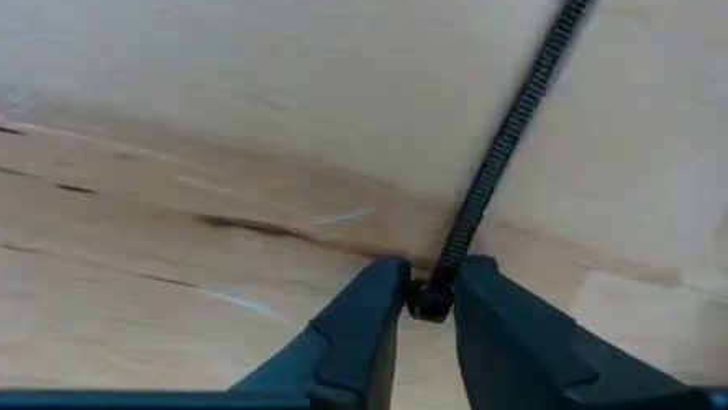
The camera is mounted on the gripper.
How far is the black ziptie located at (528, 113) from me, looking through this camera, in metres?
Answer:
I'd estimate 0.091 metres.
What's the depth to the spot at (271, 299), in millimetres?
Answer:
Approximately 100 millimetres.
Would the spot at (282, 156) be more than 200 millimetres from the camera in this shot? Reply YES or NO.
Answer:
NO.
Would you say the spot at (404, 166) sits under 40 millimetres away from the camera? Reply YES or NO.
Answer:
NO.
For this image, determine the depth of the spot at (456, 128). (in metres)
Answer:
Approximately 0.089 metres.
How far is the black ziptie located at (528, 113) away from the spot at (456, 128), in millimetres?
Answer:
About 13 millimetres.
